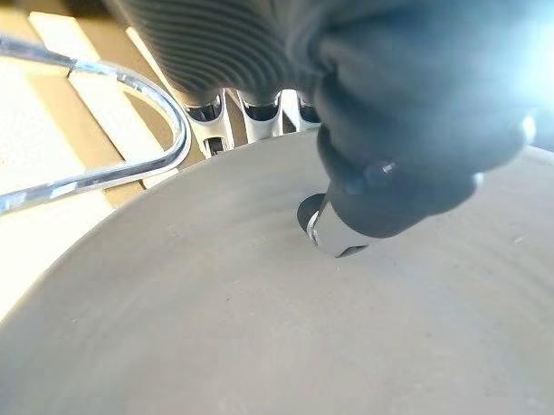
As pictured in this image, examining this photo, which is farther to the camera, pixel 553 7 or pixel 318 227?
pixel 318 227

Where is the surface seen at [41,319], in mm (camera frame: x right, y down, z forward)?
(-52, 25, 62)

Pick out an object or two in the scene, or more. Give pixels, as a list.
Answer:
- curved chrome tap [179, 135]

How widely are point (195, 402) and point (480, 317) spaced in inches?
3.14

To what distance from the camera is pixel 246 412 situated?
0.074 meters

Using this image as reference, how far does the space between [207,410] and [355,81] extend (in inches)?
3.32

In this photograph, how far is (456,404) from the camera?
68mm

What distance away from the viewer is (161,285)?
77 millimetres

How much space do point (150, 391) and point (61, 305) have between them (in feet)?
0.095

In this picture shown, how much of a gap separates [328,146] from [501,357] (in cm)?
7.2

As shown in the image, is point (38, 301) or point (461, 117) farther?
point (38, 301)

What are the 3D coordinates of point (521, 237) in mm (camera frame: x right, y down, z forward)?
(69, 9, 79)

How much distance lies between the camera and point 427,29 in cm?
3.0

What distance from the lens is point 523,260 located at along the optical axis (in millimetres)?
77

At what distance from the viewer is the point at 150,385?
6.7cm

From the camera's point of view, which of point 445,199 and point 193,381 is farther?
point 193,381

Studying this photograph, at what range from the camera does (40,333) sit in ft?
0.199

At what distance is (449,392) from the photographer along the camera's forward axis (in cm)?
7.0
